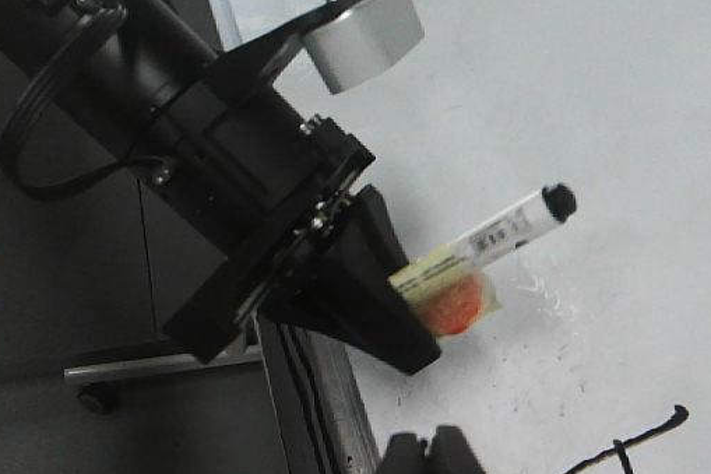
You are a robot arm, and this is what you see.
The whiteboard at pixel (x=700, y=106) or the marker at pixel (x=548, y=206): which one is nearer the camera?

the marker

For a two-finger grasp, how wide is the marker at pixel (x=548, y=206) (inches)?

0.6 inches

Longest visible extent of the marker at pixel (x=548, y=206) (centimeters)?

8.0 centimeters

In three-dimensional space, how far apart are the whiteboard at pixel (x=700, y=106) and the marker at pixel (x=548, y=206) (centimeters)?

12.7 centimeters

